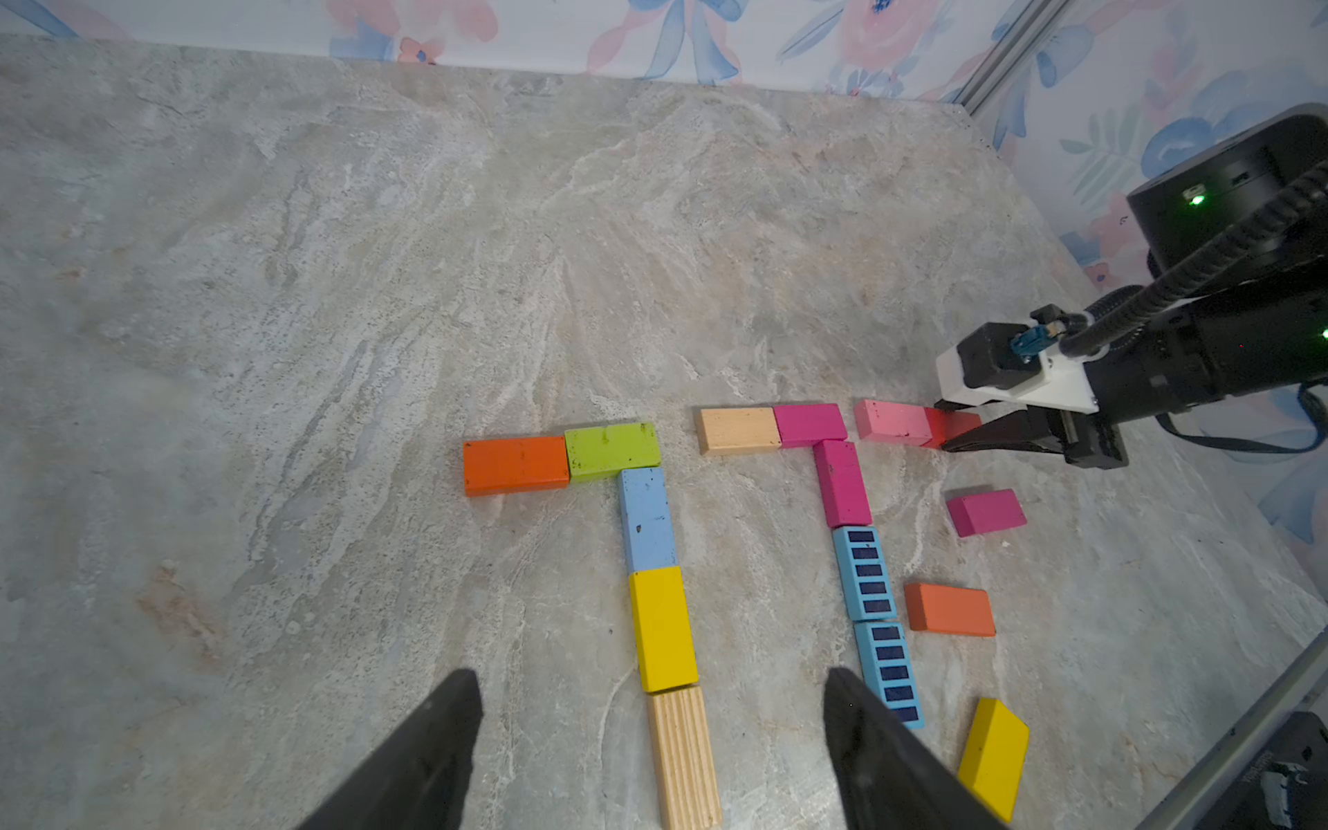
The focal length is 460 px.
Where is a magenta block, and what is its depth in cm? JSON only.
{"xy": [989, 511], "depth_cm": 37.0}
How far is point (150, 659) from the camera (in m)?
0.218
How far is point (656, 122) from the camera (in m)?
0.474
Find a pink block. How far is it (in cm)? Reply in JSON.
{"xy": [837, 454], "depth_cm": 35.1}
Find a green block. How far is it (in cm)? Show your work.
Pixel: (606, 451)
Edges: (568, 456), (658, 444)
Size in pixels = √((658 − 568)² + (456 − 444)²) = 91 px
Actual size ≈ 6.0 cm
Depth = focal length × actual size / size in pixels = 460 × 6.0 / 91 = 30.3 cm
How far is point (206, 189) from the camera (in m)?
0.317
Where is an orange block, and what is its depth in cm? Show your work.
Pixel: (509, 465)
Edges: (464, 469), (568, 462)
Size in pixels = √((568 − 464)² + (469 − 462)²) = 104 px
Actual size ≈ 6.1 cm
Depth = focal length × actual size / size in pixels = 460 × 6.1 / 104 = 27.0 cm
